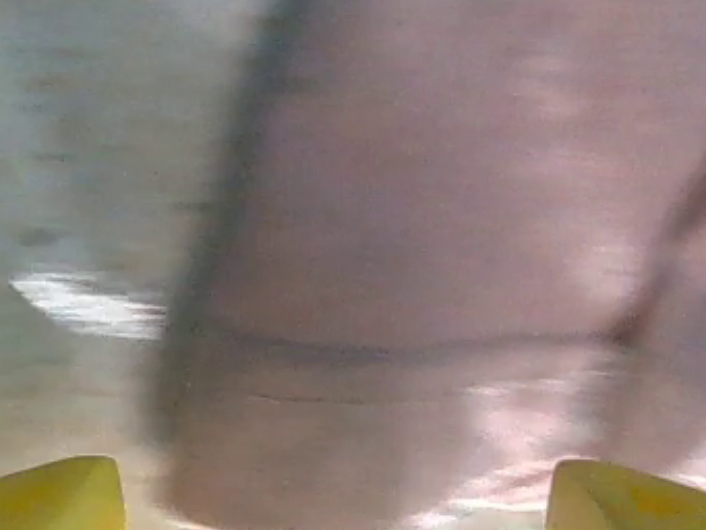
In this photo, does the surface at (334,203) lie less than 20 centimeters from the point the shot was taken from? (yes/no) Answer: Yes
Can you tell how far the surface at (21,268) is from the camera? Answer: 8.8 centimeters
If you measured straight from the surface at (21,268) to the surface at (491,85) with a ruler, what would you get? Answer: 6.4 centimeters
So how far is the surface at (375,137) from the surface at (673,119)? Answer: 5.6 centimeters
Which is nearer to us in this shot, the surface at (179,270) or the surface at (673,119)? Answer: The surface at (179,270)
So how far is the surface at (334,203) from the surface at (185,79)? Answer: 2.7 centimeters
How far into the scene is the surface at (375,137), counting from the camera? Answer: 10.3 centimeters
